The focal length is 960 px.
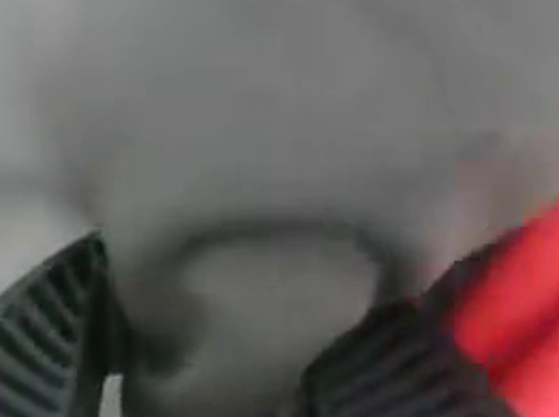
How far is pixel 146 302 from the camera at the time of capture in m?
0.118

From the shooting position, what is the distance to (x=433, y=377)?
103mm

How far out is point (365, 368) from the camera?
10.4 cm

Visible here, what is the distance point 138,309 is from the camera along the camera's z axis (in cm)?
11.8

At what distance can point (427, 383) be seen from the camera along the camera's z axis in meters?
0.102
